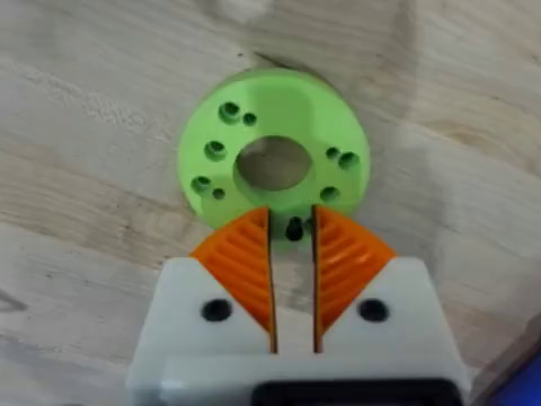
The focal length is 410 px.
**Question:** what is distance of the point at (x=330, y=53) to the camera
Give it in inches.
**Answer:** 7.2 in.

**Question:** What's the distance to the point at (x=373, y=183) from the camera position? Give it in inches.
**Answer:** 8.4 in.

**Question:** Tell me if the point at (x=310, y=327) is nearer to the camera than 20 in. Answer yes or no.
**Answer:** Yes.

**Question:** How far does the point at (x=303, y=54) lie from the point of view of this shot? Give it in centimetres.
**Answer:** 18.2 cm.

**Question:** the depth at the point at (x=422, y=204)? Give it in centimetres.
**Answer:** 22.1 cm.

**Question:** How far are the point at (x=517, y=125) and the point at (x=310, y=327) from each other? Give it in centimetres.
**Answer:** 16.7 cm.

